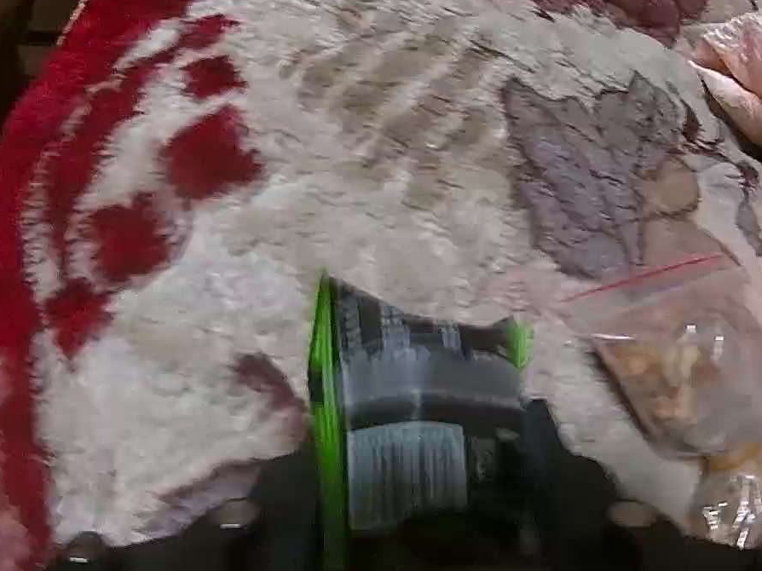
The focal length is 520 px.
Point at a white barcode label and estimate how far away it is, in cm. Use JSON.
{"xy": [406, 467], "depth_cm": 9.4}
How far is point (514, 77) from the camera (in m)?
0.182
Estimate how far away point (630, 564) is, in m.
0.067
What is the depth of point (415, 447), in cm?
9.5
